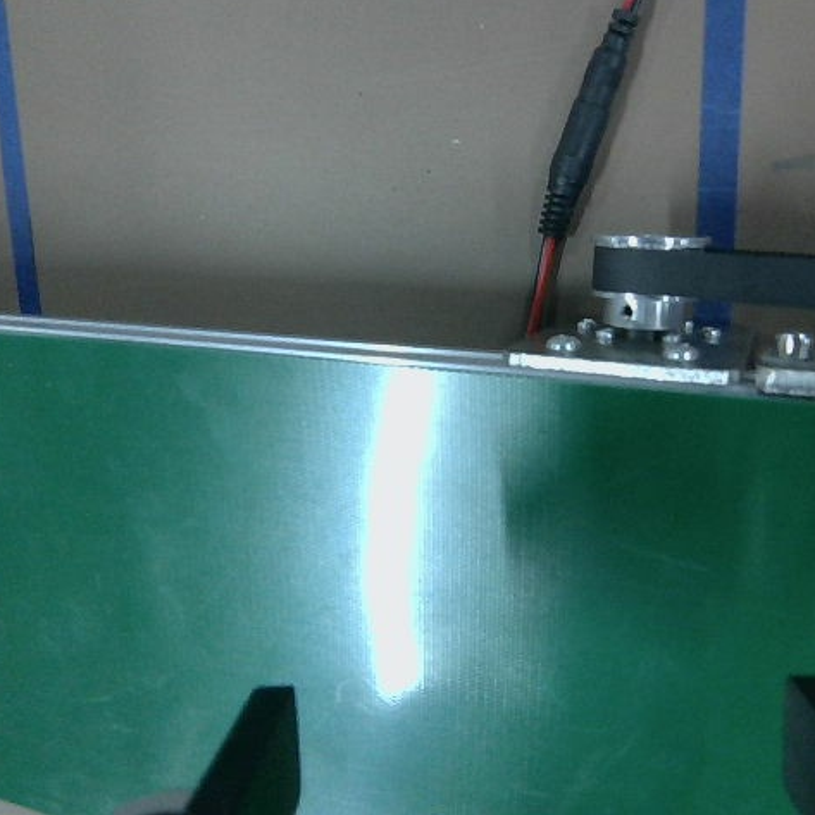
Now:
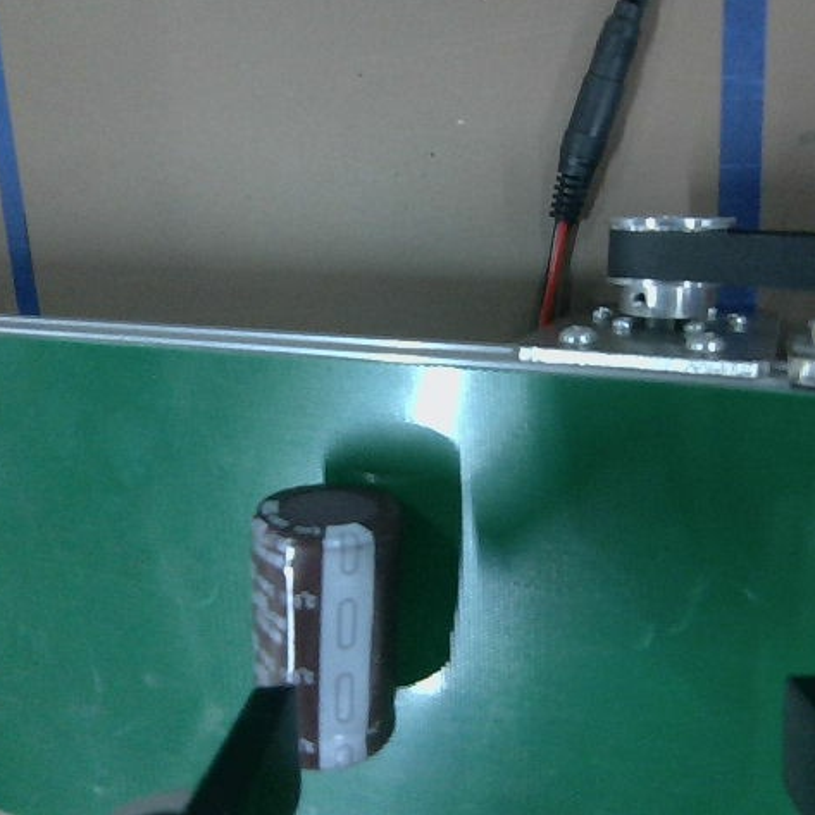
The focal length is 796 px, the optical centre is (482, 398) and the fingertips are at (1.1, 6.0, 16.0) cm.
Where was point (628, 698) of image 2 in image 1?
[605, 678]
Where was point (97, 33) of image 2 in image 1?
[107, 46]
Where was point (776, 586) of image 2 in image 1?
[740, 571]
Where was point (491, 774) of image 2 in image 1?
[477, 754]
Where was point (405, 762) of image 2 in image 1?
[391, 748]
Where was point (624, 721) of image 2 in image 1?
[601, 699]
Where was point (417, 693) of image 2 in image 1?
[404, 682]
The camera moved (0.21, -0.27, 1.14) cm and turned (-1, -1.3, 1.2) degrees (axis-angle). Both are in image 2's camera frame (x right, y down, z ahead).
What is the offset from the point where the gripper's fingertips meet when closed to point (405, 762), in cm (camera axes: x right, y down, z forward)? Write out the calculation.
Same point in image 1: (391, 748)
Lens distortion: small
Corrected for the turn = (391, 748) rotated by (1, 1.3, -1.2) degrees = (417, 732)
Parallax in y = 732 - 762 = -30 px
Pixels from centre = 732 - 398 = 334 px
Depth = (focal length * move down - pixels from centre * move ahead) / parallax = (796 * (-0.27) - 334 * 1.14) / (-30) = (-214.92 - 380.76) / (-30) = -595.68 / (-30) = 19.9 cm
Right of the camera = (x - centre x) * depth / focal length = (405 - 482) * 19.9 / 796 = -1.9 cm
Down from the camera = (y - centre y) * depth / focal length = (762 - 398) * 19.9 / 796 = 9.1 cm
From the fingertips = (right, down, depth) - fingertips = (-1.9, 9.1, 19.9) - (1.1, 6.0, 16.0) = (-3.0, 3.1, 3.9) cm
Would closing now pinch that exact spot? no
